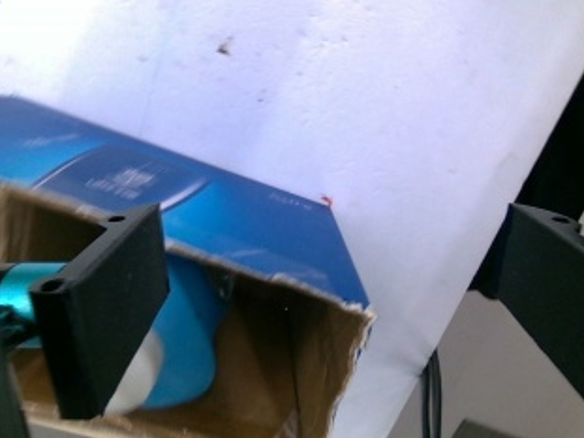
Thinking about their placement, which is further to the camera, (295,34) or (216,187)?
(295,34)

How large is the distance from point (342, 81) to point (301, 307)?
6.61 inches

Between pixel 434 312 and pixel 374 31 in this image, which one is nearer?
pixel 374 31

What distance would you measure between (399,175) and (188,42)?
7.25 inches

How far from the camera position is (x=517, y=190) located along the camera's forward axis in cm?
33.0

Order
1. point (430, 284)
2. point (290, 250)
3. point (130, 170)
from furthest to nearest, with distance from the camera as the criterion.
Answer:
point (430, 284), point (130, 170), point (290, 250)

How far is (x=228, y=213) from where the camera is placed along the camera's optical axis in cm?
21.3

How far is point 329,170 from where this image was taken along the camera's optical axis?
0.32 metres

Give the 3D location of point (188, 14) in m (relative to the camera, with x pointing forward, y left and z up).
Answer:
(0.282, 0.072, 0.142)

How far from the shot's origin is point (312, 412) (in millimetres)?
210

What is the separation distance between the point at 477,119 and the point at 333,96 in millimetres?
114

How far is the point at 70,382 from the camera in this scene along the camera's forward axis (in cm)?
7.0

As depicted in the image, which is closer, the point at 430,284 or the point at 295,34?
the point at 295,34

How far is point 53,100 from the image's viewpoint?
0.963 feet

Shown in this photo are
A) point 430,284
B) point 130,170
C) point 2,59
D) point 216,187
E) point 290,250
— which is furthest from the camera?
point 430,284

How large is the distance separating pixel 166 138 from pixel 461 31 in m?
0.23

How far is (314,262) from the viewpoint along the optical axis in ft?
0.64

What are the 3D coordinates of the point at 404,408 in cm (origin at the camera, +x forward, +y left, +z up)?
(39.1, -10.9, -18.3)

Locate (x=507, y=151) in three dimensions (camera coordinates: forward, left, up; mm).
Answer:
(320, -171, 53)

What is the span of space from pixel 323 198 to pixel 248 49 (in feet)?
0.40

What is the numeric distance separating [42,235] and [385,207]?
23.9cm

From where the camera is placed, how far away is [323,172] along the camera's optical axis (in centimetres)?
31.7

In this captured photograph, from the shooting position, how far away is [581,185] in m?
0.39
